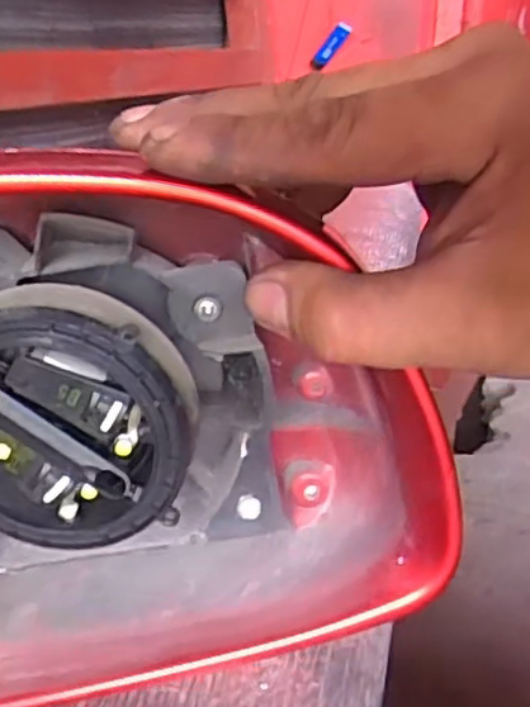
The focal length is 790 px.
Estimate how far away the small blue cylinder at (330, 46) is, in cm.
120.0
